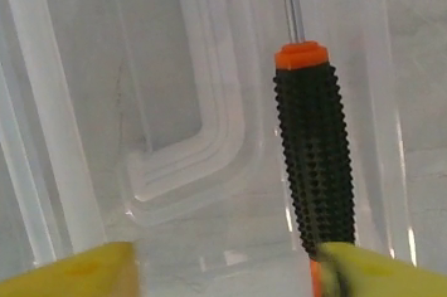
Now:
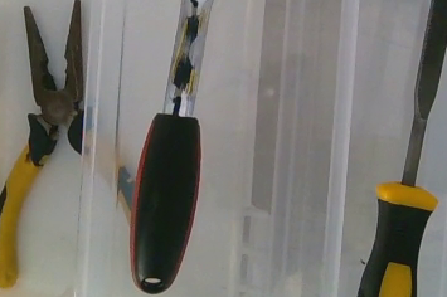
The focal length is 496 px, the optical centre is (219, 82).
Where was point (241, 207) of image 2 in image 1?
out of view
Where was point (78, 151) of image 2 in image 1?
out of view
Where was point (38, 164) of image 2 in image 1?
out of view
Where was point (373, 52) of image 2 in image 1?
[32, 2]
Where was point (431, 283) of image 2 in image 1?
[183, 244]
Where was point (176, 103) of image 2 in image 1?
out of view
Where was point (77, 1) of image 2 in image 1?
out of view
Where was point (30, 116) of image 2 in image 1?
out of view
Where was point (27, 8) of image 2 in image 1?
out of view
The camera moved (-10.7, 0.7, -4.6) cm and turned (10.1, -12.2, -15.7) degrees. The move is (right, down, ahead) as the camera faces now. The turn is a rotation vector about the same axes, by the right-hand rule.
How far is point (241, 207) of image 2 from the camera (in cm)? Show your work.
In image 1: out of view, so can't triangulate
Depth ≈ 26.9 cm
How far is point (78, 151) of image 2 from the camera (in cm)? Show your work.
In image 1: out of view, so can't triangulate
Depth ≈ 27.6 cm
